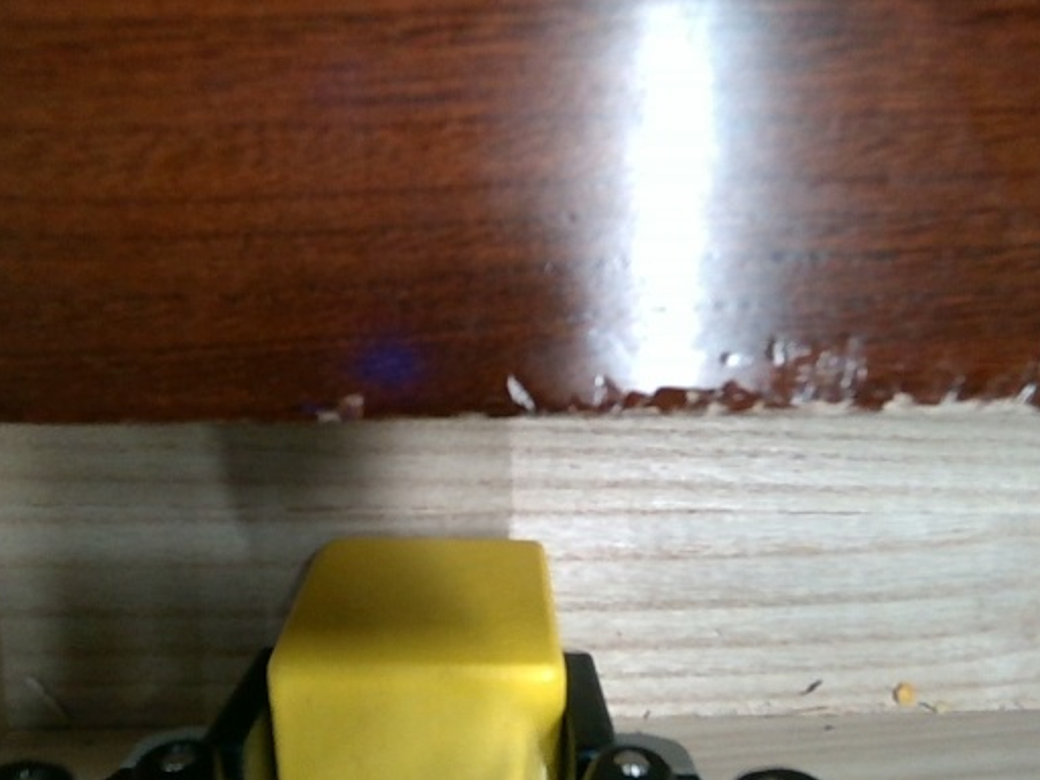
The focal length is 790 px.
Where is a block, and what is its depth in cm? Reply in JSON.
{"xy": [417, 722], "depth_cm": 13.5}
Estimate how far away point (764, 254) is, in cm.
10.0
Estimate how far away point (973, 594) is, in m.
0.205
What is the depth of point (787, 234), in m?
0.100
